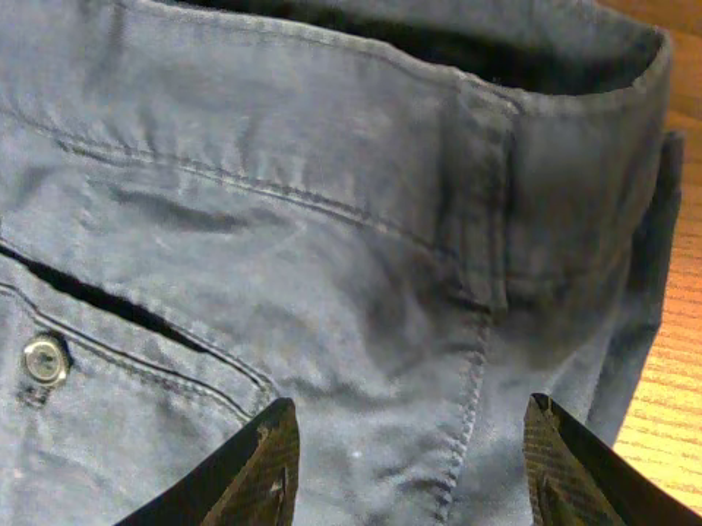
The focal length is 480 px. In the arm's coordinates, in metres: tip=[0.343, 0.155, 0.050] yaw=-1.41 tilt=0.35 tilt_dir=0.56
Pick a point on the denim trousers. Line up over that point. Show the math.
Denim trousers: pixel (329, 196)
Where the gripper would land: (429, 366)
Offset right in the picture ≈ -0.029 m
Offset up in the picture ≈ 0.048 m
Picture right, in the arm's axes = (cos(yaw), sin(yaw)) = (cos(-1.41), sin(-1.41)) = (0.160, -0.987)
Picture up, in the arm's axes = (-sin(yaw), cos(yaw)) = (0.987, 0.160)
Move = offset right × picture right + offset up × picture up = -0.029 × (0.160, -0.987) + 0.048 × (0.987, 0.160) = (0.043, 0.036) m
New position = tip + move = (0.343, 0.155) + (0.043, 0.036) = (0.386, 0.191) m
Length of the move = √(0.043² + 0.036²) = 0.056 m
Lined up before moving (within 0.02 m)? 0.056 ≥ 0.02, so no
